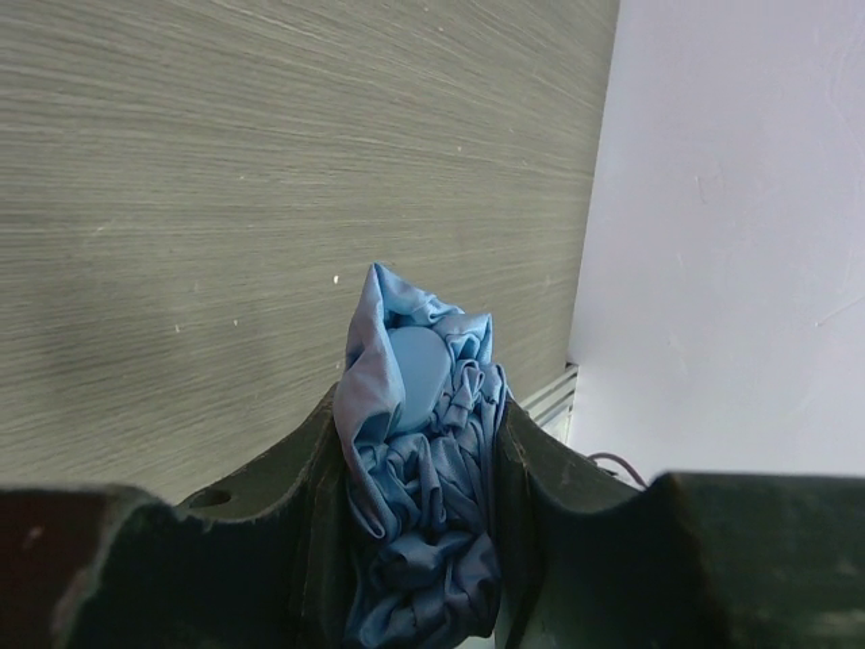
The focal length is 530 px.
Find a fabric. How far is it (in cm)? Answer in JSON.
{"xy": [419, 486], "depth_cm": 9.9}
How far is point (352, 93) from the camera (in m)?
0.33
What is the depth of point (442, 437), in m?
0.11
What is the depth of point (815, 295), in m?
0.67
